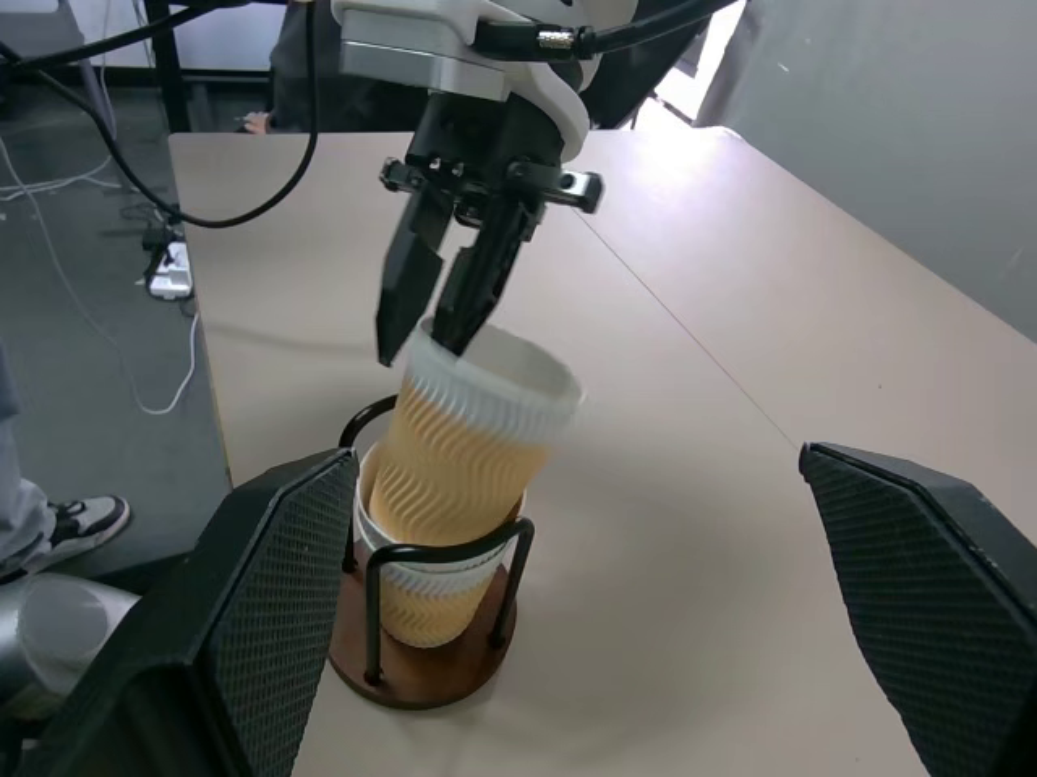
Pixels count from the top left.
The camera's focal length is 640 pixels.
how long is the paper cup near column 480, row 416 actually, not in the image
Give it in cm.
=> 8.7 centimetres
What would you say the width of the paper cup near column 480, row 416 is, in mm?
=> 60 millimetres
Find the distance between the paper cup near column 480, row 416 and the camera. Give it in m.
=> 0.220 metres
